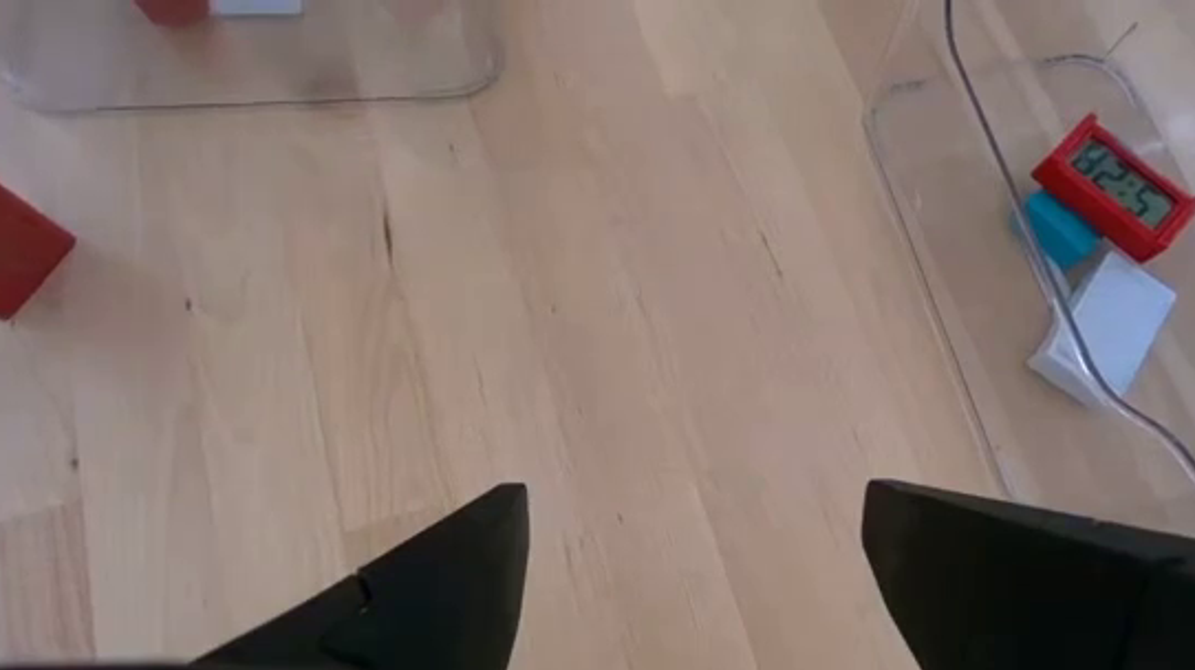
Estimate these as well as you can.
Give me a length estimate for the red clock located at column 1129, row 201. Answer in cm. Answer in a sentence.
Based on the photo, the length of the red clock located at column 1129, row 201 is estimated at 6.2 centimetres.

